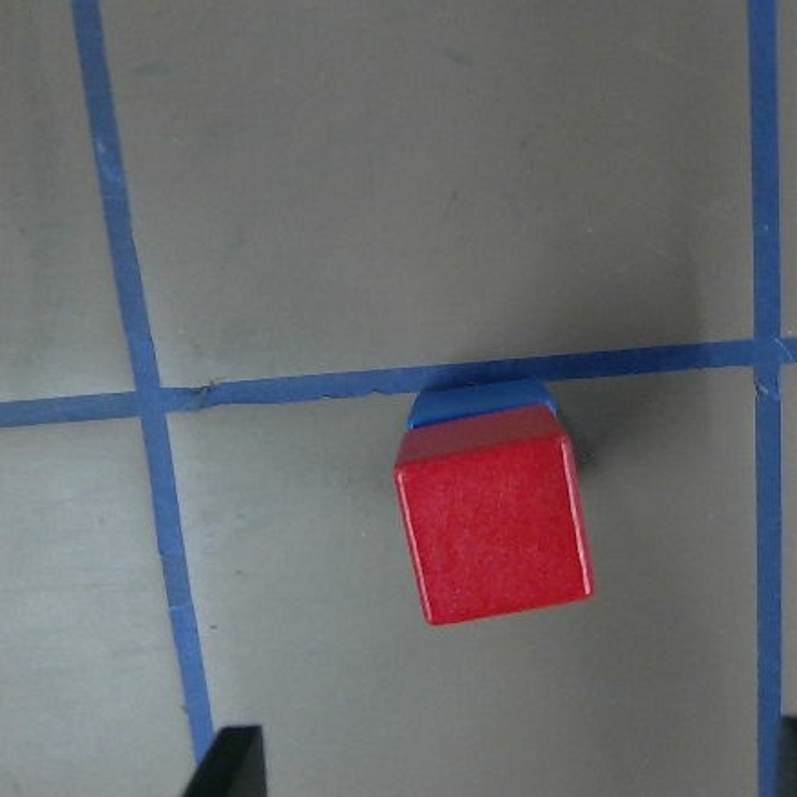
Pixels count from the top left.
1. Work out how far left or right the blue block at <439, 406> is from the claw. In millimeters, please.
Left by 17 mm.
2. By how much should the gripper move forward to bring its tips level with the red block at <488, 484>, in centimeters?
7.6 cm.
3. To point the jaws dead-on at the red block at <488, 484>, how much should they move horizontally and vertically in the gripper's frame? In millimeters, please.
Left by 2 mm, then up by 36 mm.
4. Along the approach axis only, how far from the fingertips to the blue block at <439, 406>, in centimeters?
13.5 cm.
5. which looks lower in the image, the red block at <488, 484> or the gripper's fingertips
The gripper's fingertips.
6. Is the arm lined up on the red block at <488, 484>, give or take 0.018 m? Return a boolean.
False
